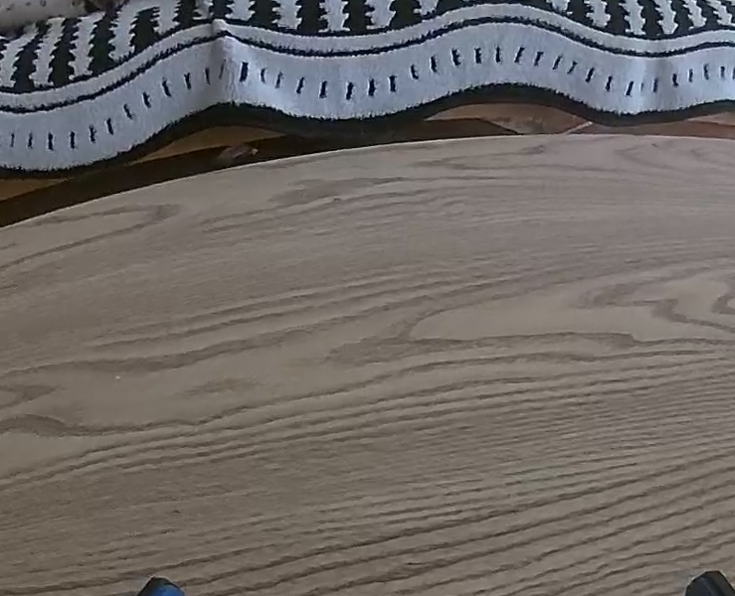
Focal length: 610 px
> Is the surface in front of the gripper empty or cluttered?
Empty, nothing on it
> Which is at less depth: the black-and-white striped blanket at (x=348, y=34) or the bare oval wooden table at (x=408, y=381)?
the bare oval wooden table
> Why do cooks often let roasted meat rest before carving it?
So it keeps its juices
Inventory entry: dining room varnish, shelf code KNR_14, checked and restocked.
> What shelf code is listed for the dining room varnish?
KNR_14
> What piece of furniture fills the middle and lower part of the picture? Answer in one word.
Table
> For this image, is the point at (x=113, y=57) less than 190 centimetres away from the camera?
yes
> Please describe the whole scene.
A bare, light brown wooden surface with a curved far edge and visible grain takes up most of the view. Beyond it lies a black-and-white patterned textile with a wavy dark edge. The tips of two dark gripper fingers show at the bottom.
